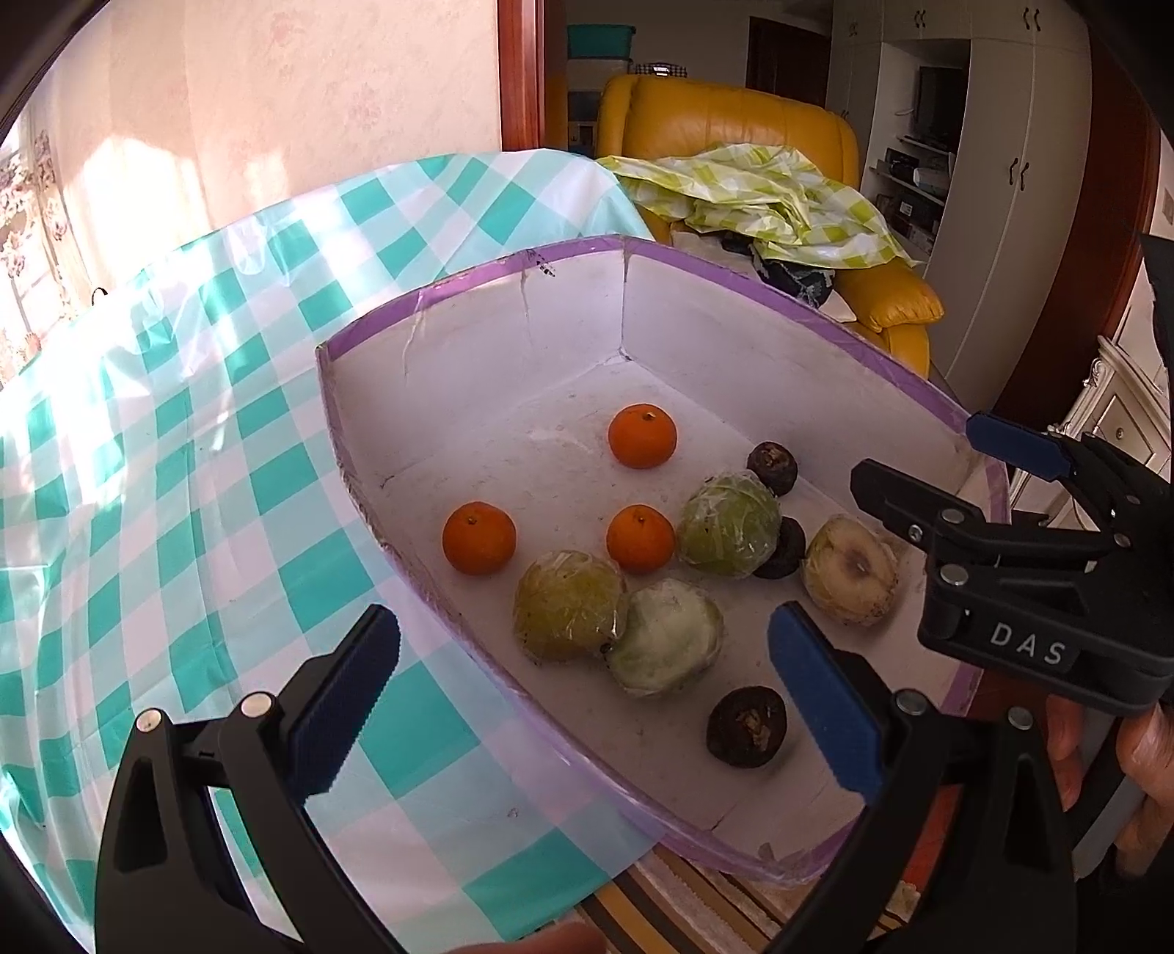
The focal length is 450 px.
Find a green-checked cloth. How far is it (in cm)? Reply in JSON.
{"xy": [478, 829], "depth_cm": 16.2}
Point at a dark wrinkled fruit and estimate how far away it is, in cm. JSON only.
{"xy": [748, 723], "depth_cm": 17.5}
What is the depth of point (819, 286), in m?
0.846
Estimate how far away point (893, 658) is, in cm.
18.2
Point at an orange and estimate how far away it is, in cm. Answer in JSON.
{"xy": [478, 538], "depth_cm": 23.5}
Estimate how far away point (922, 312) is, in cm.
75.4
